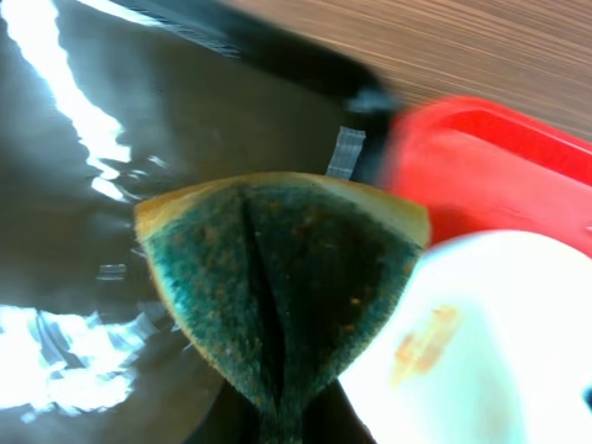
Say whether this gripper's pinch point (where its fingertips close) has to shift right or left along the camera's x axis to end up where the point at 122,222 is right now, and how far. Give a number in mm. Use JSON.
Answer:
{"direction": "left", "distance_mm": 80}

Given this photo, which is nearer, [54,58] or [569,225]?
[54,58]

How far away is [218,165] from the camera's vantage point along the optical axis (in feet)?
0.63

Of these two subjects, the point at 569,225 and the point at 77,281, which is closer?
the point at 77,281

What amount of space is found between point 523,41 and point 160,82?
184 millimetres

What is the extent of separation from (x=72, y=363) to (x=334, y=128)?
17.7cm

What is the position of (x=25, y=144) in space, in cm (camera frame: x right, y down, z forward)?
(-12.3, -3.5, 17.6)

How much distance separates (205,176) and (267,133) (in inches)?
1.43

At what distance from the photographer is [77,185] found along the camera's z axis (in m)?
0.18

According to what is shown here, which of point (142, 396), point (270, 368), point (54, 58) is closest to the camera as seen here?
point (270, 368)

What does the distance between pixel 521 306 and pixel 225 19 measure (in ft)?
0.70

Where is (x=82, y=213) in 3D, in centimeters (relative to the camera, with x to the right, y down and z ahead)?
(-10.1, -0.4, 18.6)

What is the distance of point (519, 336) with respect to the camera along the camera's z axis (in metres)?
0.23

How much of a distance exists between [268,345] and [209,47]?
0.15m

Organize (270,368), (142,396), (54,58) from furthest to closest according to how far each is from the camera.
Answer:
(142,396) > (54,58) > (270,368)

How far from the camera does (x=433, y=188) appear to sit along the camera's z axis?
21.2 centimetres

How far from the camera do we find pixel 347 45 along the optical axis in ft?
0.64

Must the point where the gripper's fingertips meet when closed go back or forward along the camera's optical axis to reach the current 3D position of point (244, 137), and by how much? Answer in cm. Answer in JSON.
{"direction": "forward", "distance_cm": 9.7}

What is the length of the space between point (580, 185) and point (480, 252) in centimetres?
7.2

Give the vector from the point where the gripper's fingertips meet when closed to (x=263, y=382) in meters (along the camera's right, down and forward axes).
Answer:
(-0.002, -0.006, -0.027)

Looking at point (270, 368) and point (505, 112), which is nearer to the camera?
point (270, 368)

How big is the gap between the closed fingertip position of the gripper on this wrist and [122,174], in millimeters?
132

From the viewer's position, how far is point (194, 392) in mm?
210

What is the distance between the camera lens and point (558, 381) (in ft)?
0.78

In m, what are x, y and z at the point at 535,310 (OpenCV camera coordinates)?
(0.134, 0.049, 0.227)

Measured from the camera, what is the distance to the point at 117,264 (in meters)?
0.19

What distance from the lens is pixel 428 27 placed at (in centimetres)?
19.9
